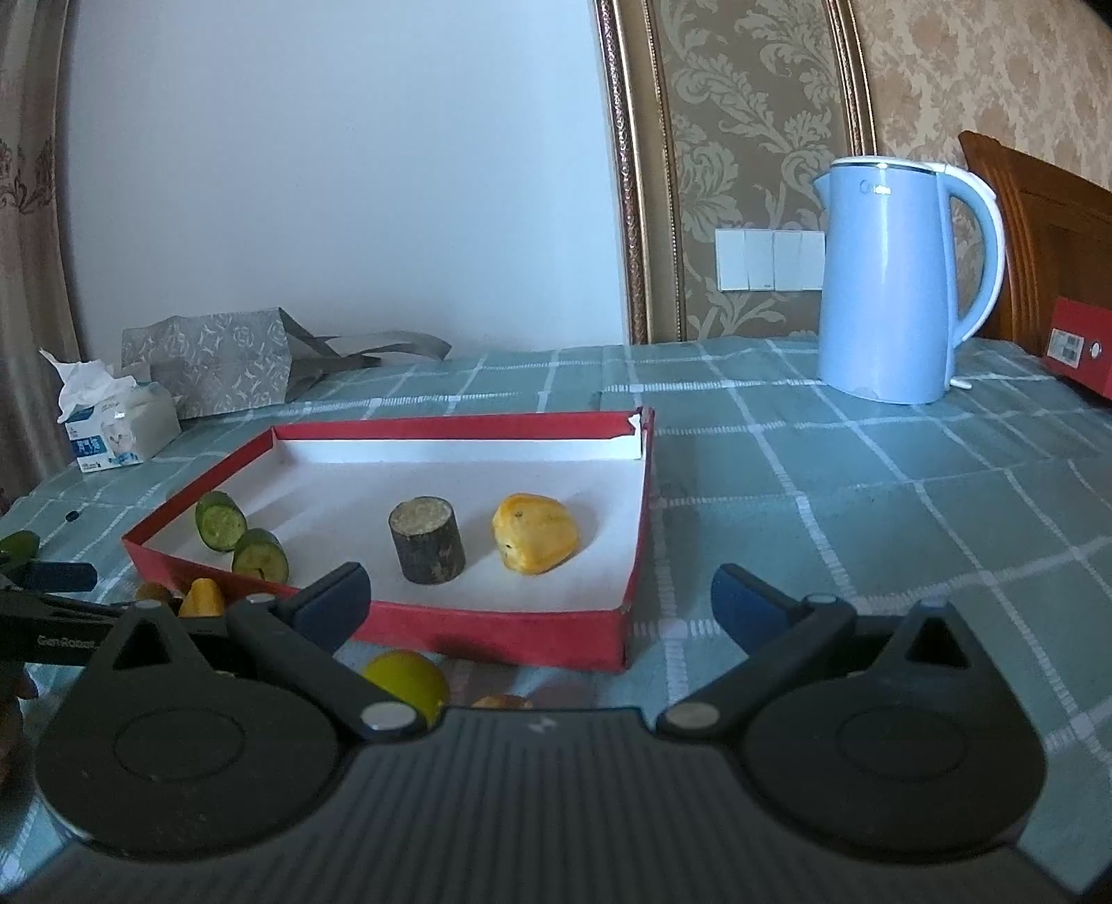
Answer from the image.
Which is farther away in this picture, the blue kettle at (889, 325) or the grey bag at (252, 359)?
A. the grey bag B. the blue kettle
A
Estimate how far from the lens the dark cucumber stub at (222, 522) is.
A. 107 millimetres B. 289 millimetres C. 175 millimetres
B
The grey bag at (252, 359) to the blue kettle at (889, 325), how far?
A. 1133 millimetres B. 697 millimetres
B
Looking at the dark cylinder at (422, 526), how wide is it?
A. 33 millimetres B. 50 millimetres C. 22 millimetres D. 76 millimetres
A
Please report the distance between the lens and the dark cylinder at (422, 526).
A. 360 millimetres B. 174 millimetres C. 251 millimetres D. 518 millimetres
C
